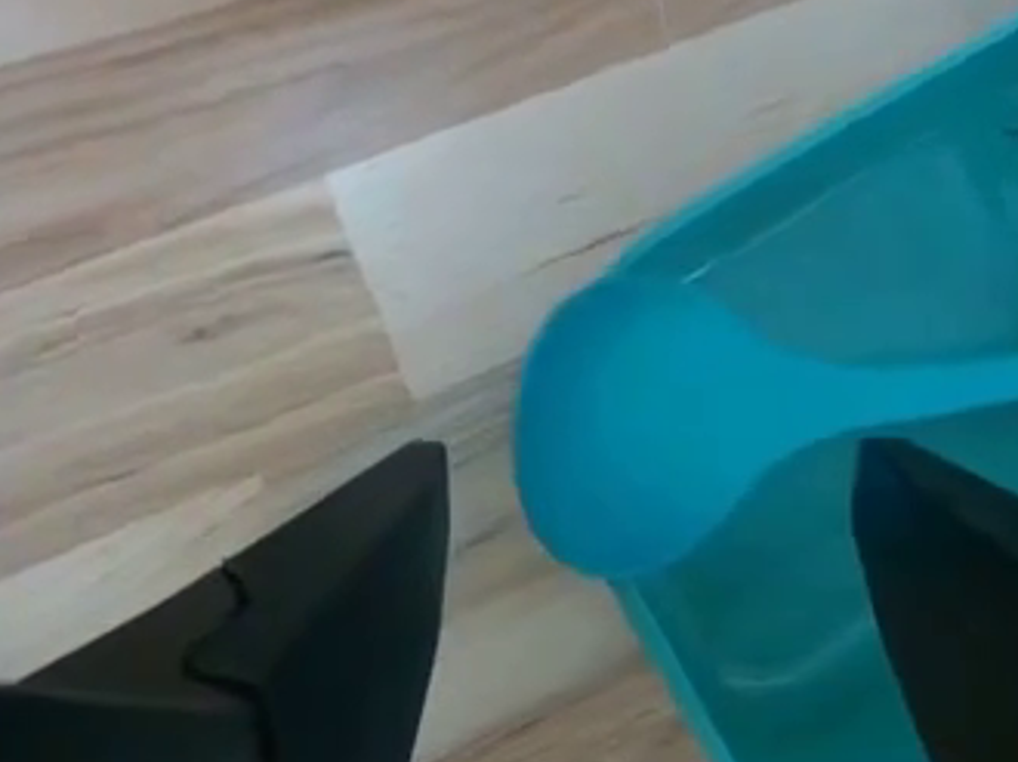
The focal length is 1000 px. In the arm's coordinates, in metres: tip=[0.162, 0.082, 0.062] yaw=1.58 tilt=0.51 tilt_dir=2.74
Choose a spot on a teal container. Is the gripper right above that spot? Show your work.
Teal container: pixel (973, 334)
Where the gripper would land: (543, 464)
Error right in the picture ≈ 0.089 m
Error up in the picture ≈ 0.025 m
Picture right, in the arm's axes = (cos(yaw), sin(yaw)) = (cos(1.58), sin(1.58)) = (-0.009, 1.000)
Picture up, in the arm's axes = (-sin(yaw), cos(yaw)) = (-1.000, -0.009)
Move = error right · picture right + error up · picture up = 0.089 · (-0.009, 1.000) + 0.025 · (-1.000, -0.009) = (-0.026, 0.089) m
New position = tip + move = (0.162, 0.082) + (-0.026, 0.089) = (0.136, 0.171) m
Length of the move = √((-0.026)² + 0.089²) = 0.093 m
Lined up (within 0.02 m)? 0.093 ≥ 0.02, so no
